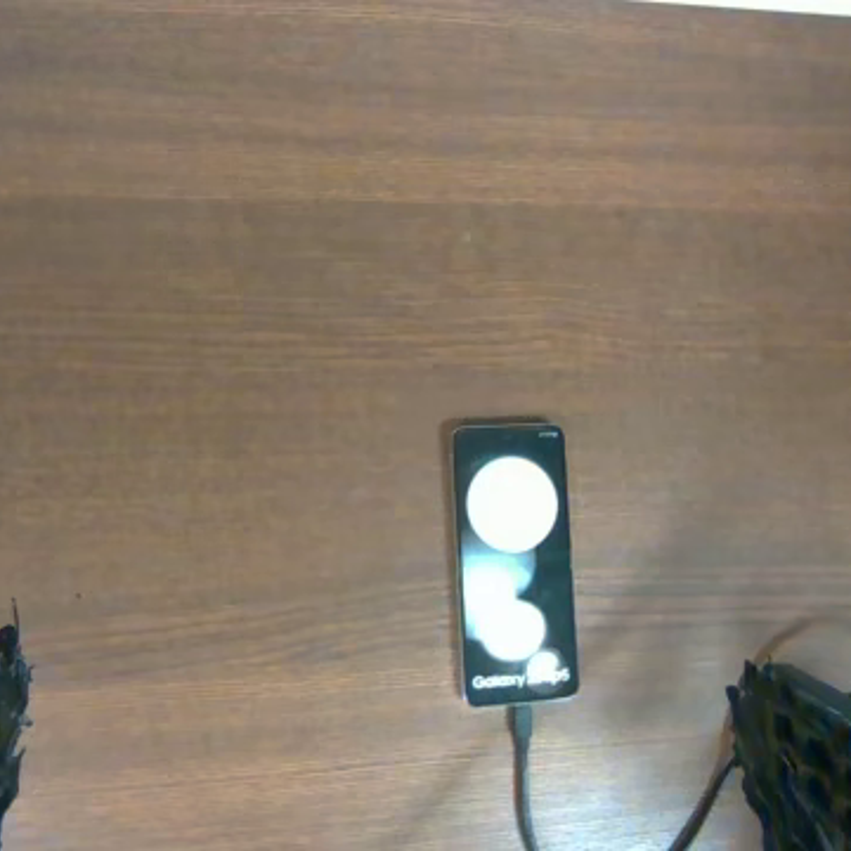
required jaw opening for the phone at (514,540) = 7.0 cm.
